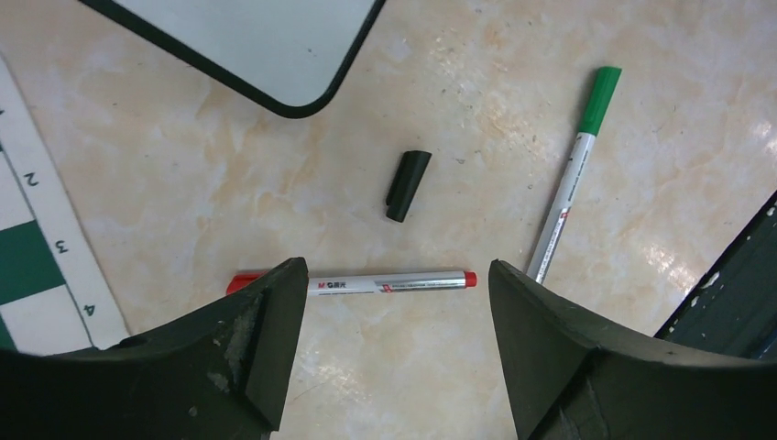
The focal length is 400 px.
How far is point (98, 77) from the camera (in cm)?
20.1
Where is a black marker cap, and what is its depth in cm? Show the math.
Pixel: (413, 160)
Edge pixels: (390, 217), (418, 151)
Span in the image = √((418 - 390)² + (217 - 151)²) = 72 px
Actual span ≈ 3.9 cm
Distance from the camera = focal length · actual span / span in the image = 400 · 3.9 / 72 = 21.7 cm
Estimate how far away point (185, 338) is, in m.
0.074
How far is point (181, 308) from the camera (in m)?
0.222
